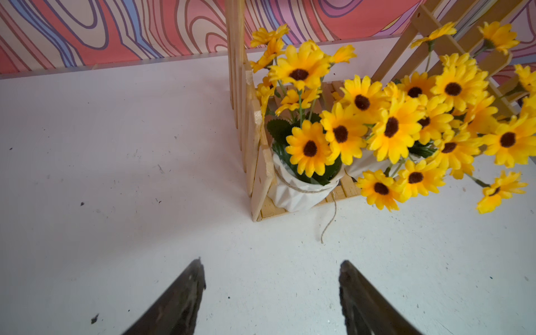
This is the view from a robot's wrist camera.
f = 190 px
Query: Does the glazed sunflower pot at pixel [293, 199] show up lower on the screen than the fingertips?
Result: no
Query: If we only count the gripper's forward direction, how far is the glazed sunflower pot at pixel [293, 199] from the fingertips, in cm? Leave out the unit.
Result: 10.9
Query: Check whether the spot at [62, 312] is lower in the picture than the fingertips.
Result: yes
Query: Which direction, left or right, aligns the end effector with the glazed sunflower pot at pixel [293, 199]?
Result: right
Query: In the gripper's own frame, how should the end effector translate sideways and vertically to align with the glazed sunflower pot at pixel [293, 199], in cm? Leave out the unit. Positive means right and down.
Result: [2.7, 4.0]
